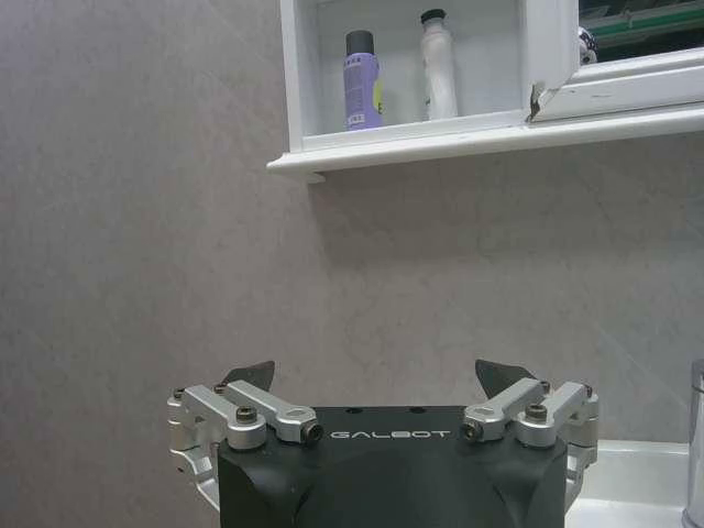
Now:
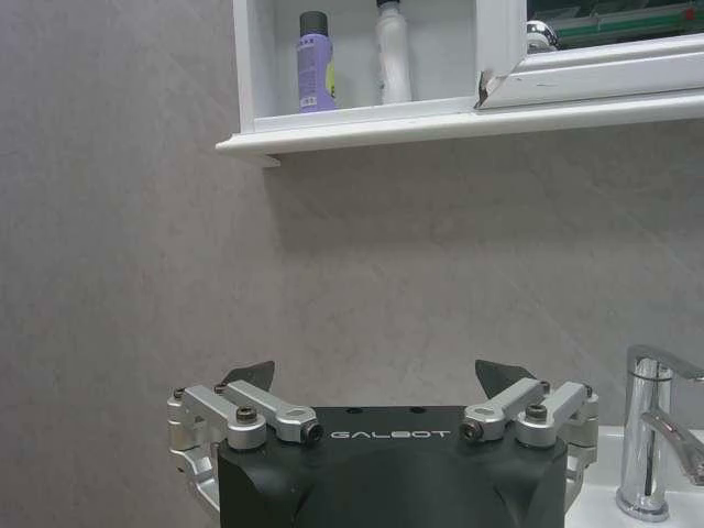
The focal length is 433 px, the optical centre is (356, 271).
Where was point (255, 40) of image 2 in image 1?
[303, 60]
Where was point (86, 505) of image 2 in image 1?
[137, 514]
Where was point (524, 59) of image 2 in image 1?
[577, 71]
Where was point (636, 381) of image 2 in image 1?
[701, 396]
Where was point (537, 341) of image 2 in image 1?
[590, 355]
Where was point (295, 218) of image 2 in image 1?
[340, 233]
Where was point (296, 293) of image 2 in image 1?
[342, 307]
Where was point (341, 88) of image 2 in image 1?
[387, 105]
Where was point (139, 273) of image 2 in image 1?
[187, 288]
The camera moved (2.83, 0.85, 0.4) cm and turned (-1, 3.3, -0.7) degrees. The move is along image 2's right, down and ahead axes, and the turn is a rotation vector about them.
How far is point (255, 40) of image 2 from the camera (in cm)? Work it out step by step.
Same point in image 1: (303, 60)
Lens distortion: small
With the camera's turn undone = (303, 60) rotated by (1, -3.3, 0.7) degrees = (280, 48)
Parallax in x = 280 - 255 = 25 px
Pixels from centre = 280 - 356 = -76 px
Depth = (focal length * move right - pixels from centre * move ahead) / parallax = (433 * 2.83 - (-76) * 0.4) / 25 = (1225.39 - (-30.4)) / 25 = 1255.79 / 25 = 50.2 cm
